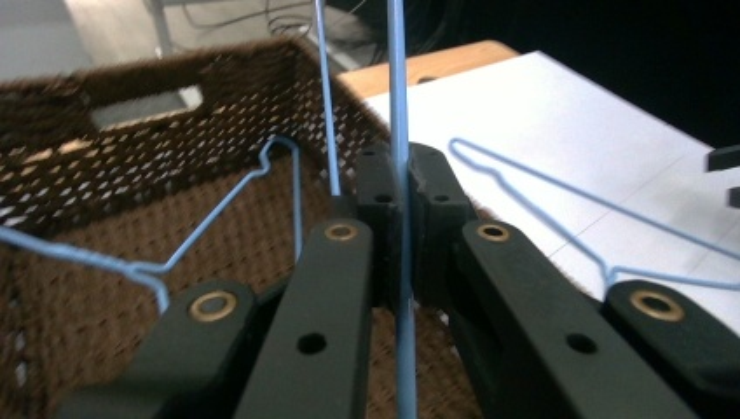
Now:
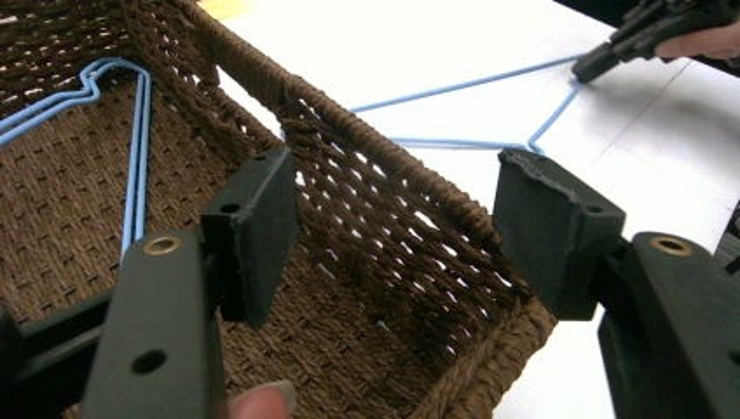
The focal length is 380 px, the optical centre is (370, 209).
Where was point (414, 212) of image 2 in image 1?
hidden
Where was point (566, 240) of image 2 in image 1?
on the gripper
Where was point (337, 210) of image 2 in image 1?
hidden
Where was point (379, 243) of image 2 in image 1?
hidden
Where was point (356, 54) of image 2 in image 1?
[465, 147]
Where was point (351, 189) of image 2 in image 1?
hidden
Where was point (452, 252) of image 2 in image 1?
hidden
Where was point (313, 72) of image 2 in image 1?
hidden
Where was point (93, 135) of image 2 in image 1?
[259, 203]
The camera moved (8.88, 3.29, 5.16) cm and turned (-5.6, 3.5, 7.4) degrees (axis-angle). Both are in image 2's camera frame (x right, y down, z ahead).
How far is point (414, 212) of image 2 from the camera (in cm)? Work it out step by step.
In image 1: hidden, so can't triangulate
Estimated depth ~ 15.8 cm
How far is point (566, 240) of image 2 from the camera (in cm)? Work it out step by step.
In image 1: it moves with the camera, so can't triangulate
Estimated depth ~ 8.1 cm
